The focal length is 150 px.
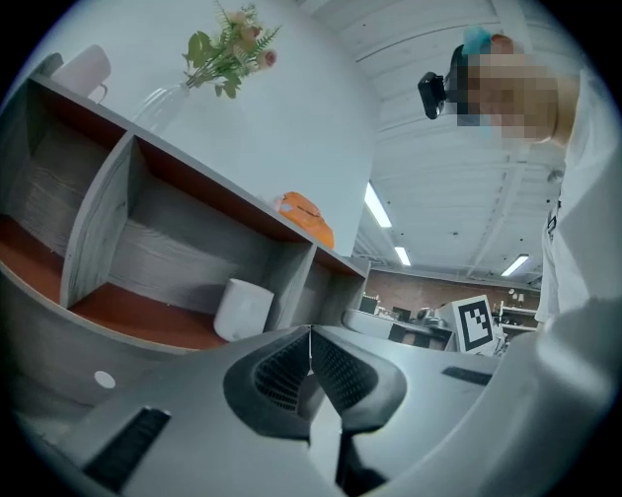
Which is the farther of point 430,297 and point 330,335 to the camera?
point 430,297

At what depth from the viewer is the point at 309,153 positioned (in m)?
0.428

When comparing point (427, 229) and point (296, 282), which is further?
point (427, 229)

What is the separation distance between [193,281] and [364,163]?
85.7 centimetres

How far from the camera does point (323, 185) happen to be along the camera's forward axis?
481 mm

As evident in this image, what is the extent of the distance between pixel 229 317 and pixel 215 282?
0.344 feet

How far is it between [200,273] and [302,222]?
22.3 cm

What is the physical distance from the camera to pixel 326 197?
49.3cm

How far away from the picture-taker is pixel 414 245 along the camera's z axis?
133.73 inches

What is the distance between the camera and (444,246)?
112.06 inches

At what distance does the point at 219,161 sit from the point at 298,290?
12.04 inches

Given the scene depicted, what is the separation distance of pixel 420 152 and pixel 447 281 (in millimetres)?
4326

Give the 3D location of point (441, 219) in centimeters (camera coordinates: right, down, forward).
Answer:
(238.6, -53.9, 218.3)

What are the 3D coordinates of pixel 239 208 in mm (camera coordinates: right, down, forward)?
(-112, -63, 217)

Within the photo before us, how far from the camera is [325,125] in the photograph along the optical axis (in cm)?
47.4

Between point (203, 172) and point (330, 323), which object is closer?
point (203, 172)

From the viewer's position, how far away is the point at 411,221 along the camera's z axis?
2633 mm

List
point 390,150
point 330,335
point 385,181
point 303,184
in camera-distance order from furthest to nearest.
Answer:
point 385,181 > point 390,150 > point 303,184 > point 330,335

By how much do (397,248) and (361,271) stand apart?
352.5cm

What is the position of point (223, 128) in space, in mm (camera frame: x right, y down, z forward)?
(-192, -266, 248)

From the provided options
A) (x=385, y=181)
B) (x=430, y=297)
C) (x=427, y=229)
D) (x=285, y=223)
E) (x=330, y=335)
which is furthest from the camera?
(x=430, y=297)

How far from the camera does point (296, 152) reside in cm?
39.4

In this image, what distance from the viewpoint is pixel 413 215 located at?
8.058 feet
